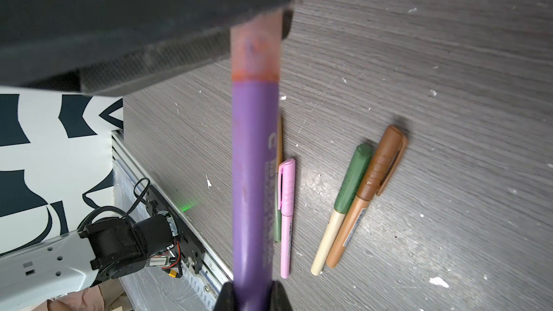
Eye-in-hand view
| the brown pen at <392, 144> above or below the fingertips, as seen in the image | Above. |
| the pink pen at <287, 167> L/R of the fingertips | Right. |
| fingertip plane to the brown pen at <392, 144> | 9.1 centimeters. |
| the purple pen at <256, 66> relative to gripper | 0.1 centimeters to the left, 8.2 centimeters up, 0.4 centimeters forward. |
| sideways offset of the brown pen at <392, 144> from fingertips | 9.8 centimeters to the right. |
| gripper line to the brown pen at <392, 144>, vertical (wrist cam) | 2.6 centimeters up. |
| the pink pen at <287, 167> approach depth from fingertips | 14.0 centimeters. |
